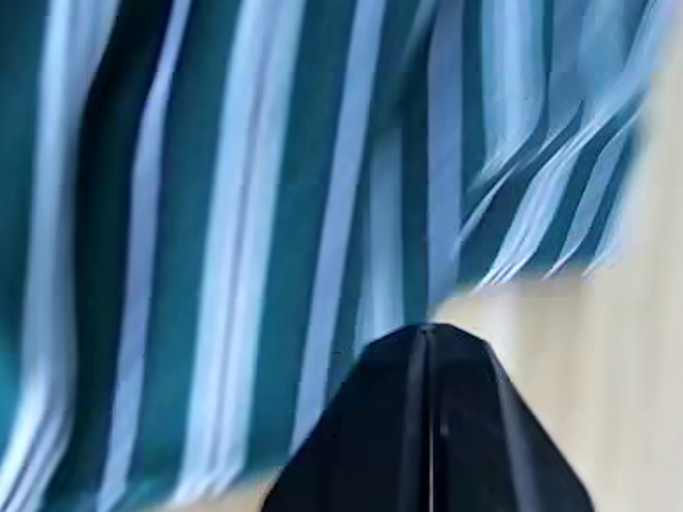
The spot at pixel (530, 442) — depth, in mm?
62 mm from the camera.
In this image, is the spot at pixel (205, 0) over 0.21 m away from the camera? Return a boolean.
false
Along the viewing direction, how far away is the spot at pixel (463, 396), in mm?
About 68 mm.
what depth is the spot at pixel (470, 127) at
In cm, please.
Depth: 16.7 cm.
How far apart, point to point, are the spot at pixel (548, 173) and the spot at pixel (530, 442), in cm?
I get 14.7 cm.
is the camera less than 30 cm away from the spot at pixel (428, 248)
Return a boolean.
true
